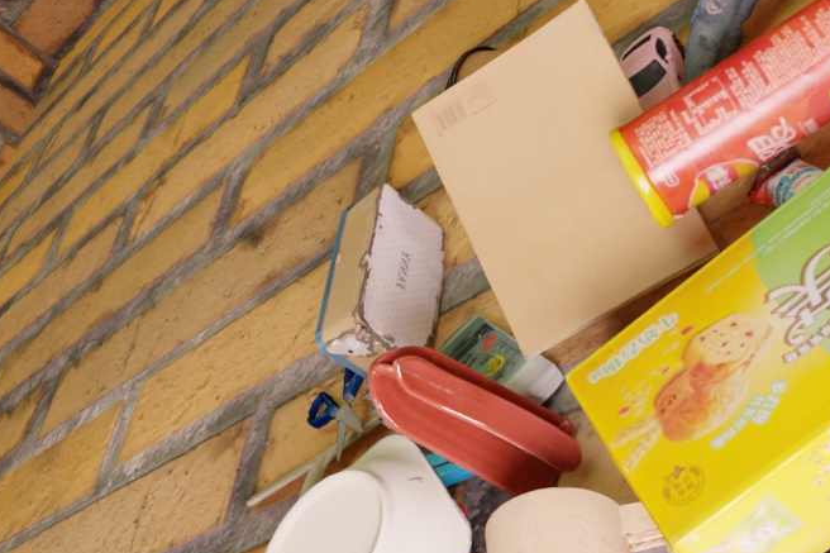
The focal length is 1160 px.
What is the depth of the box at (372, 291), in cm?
99.6
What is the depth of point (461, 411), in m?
0.712
